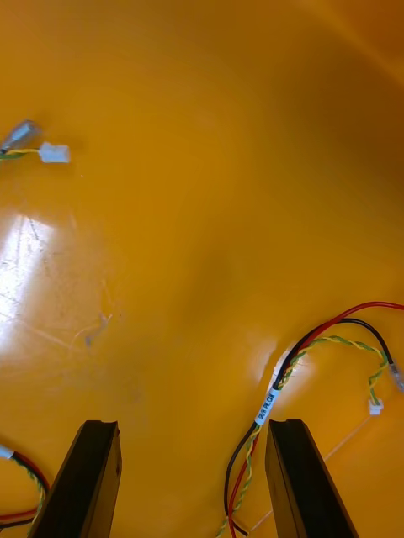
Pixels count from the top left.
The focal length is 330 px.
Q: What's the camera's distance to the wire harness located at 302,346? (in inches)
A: approximately 5.8 inches
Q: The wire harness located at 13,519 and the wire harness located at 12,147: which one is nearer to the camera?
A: the wire harness located at 12,147
